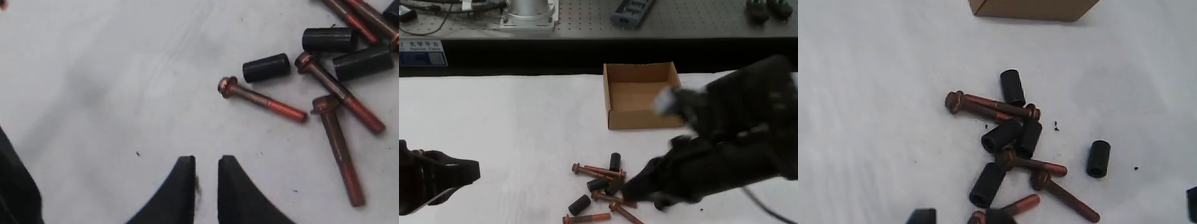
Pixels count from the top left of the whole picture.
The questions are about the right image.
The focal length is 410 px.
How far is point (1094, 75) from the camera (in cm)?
46.2
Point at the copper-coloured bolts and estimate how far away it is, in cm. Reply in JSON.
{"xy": [1032, 164], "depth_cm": 35.0}
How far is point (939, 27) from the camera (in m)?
0.382
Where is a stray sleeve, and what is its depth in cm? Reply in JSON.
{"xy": [1098, 158], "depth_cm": 38.6}
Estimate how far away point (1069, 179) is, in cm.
37.5
